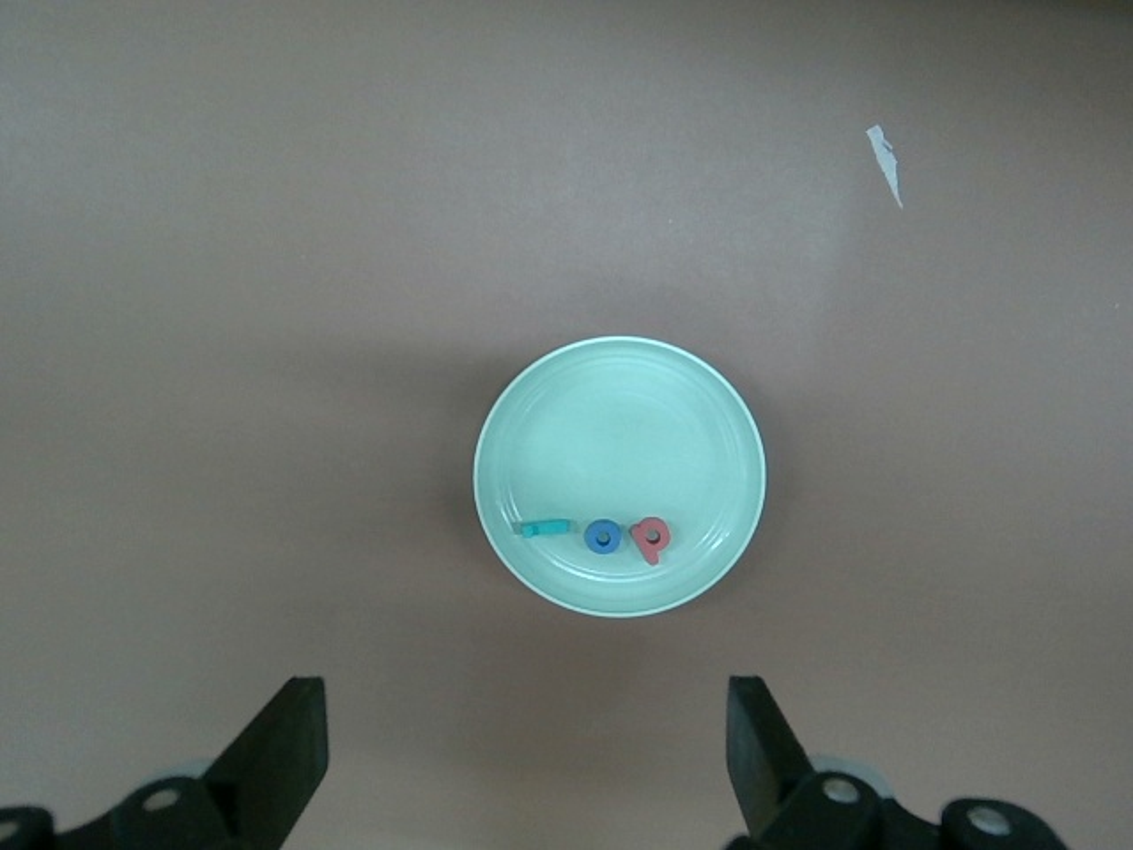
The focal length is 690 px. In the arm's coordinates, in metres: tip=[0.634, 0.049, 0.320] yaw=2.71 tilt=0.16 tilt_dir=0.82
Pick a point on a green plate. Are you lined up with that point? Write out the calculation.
Green plate: at (622, 408)
Where the gripper would land: (579, 411)
Error right in the image ≈ 0.030 m
Error up in the image ≈ 0.003 m
Image right, in the arm's axes = (cos(yaw), sin(yaw)) = (cos(2.71), sin(2.71)) = (-0.908, 0.418)
Image up, in the arm's axes = (-sin(yaw), cos(yaw)) = (-0.418, -0.908)
Move = error right · image right + error up · image up = 0.030 · (-0.908, 0.418) + 0.003 · (-0.418, -0.908) = (-0.028, 0.010) m
Goal = tip + move = (0.634, 0.049) + (-0.028, 0.010) = (0.606, 0.059) m
Distance to move = √((-0.028)² + 0.010²) = 0.030 m
Lined up (within 0.02 m)? 0.030 ≥ 0.02, so no
